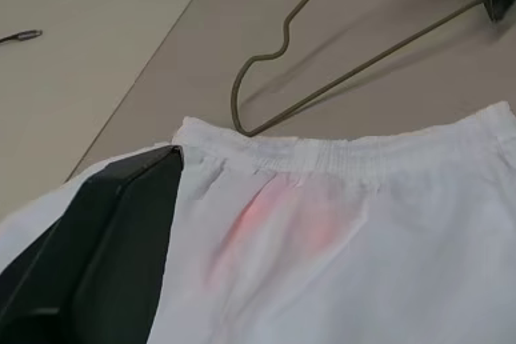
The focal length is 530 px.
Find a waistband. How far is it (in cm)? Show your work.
Location: (372, 156)
Edge pixels: (205, 151), (511, 136)
Span in pixels = √((511 - 205)² + (151 - 136)²) = 306 px
Real span ≈ 21.1 cm
Depth = focal length · real span / span in pixels = 530 · 21.1 / 306 = 36.5 cm
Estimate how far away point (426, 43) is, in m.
0.43
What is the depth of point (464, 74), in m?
0.40
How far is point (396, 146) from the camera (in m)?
0.35
